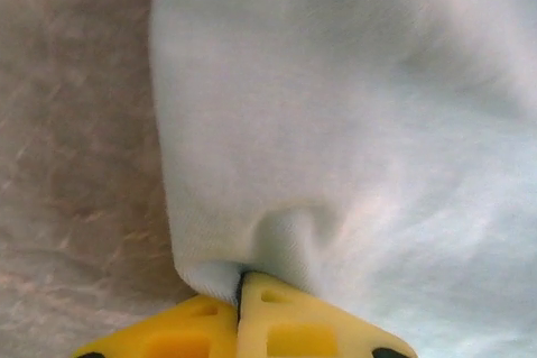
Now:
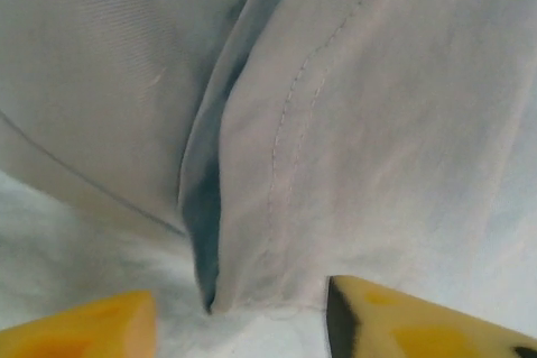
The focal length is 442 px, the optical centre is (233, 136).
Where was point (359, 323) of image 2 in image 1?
on the gripper
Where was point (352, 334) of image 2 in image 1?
on the gripper
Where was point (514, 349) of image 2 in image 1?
on the gripper
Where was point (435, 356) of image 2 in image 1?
on the gripper
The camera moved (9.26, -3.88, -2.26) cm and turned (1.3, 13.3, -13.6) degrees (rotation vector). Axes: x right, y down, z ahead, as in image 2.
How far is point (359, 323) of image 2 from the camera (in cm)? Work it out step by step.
Same point in image 1: it moves with the camera, so can't triangulate
Estimated depth ≈ 7.1 cm
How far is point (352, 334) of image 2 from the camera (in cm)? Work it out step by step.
Same point in image 1: it moves with the camera, so can't triangulate
Estimated depth ≈ 7.2 cm
